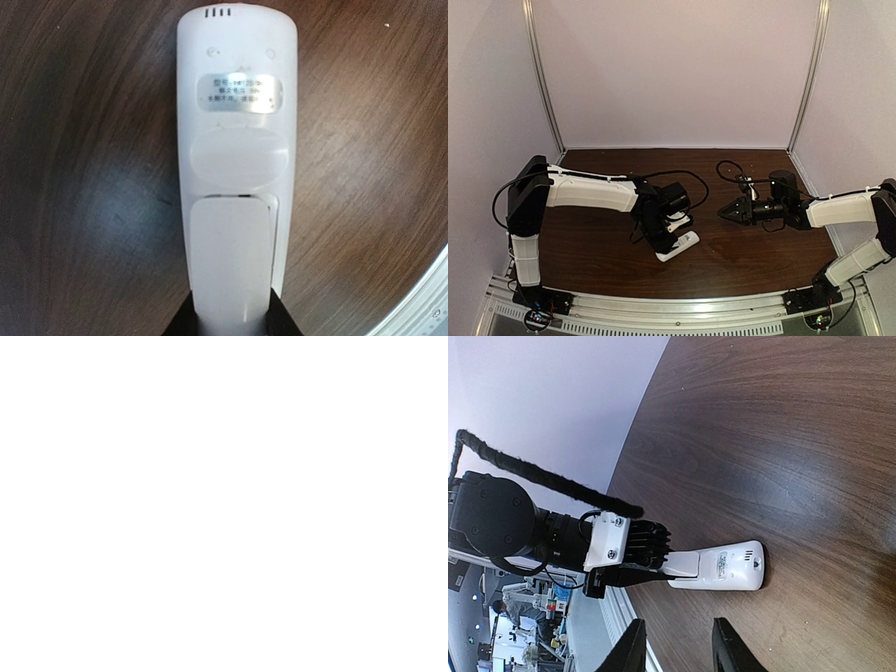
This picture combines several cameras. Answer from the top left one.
Question: Report the battery cover located at (231, 260)'s offset above or below the gripper's aim line in the tool frame. Answer in a sentence.
Answer: In the gripper frame, the battery cover located at (231, 260)'s up/down displacement from the approach line is 0.034 meters up.

Question: What is the depth value of the battery cover located at (231, 260)? Answer in a sentence.
Answer: In camera coordinates, the battery cover located at (231, 260) has a depth of 0.070 meters.

